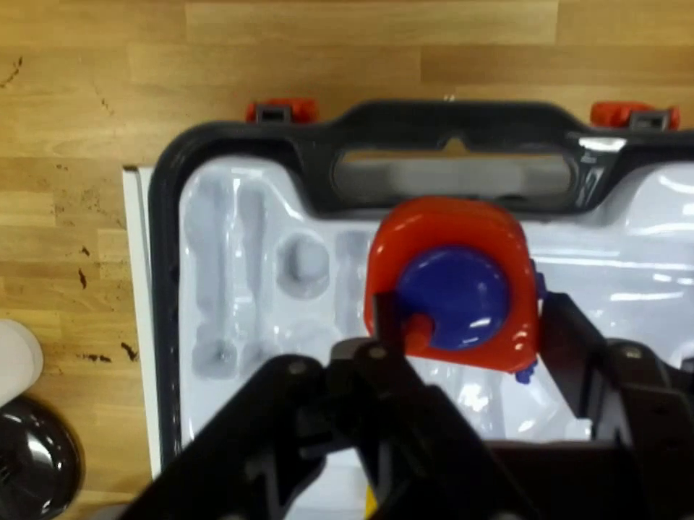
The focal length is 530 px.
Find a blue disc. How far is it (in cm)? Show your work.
Position in the image: (452, 287)
Edge pixels: (416, 257), (493, 335)
Apparent span = √((493 − 416)² + (335 − 257)²) = 110 px
Physical span ≈ 3.3 cm
Depth = focal length × physical span ÷ apparent span = 530 × 3.3 ÷ 110 = 15.9 cm
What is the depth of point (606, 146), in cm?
23.6
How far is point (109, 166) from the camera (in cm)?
40.9
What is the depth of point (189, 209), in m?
0.25
